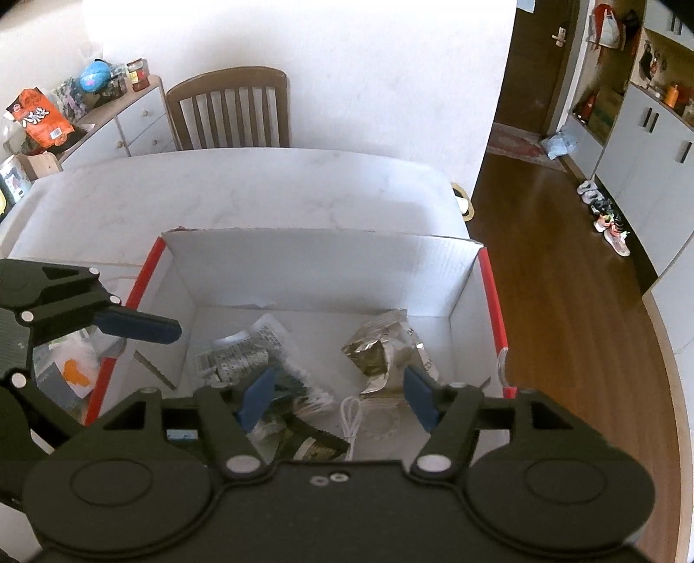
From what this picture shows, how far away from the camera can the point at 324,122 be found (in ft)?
3.25

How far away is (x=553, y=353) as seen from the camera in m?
1.03

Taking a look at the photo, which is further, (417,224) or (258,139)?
(258,139)

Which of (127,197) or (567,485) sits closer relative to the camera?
(567,485)

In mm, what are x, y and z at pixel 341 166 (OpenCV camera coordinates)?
(6, -211, 494)

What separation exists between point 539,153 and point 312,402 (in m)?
2.48

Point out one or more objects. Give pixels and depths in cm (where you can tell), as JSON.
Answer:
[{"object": "cable", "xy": [351, 416]}, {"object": "wooden chair", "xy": [230, 113], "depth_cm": 95.8}, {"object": "box", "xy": [304, 269], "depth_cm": 27.7}, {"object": "foil wrapper", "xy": [382, 347], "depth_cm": 25.2}]

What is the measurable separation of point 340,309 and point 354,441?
0.422ft

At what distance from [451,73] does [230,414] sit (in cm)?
108.4

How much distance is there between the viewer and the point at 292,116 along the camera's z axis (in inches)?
38.63

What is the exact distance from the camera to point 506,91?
1778 mm

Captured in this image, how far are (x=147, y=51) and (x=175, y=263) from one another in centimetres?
113.4

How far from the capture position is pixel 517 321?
3.667 feet

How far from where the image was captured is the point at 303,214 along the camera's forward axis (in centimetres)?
43.5

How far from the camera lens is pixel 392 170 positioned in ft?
1.58

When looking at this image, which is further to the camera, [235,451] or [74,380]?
[74,380]

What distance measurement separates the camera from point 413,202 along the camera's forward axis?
17.25 inches

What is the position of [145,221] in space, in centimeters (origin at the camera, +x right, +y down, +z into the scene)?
(-29.2, -11.6, 42.2)
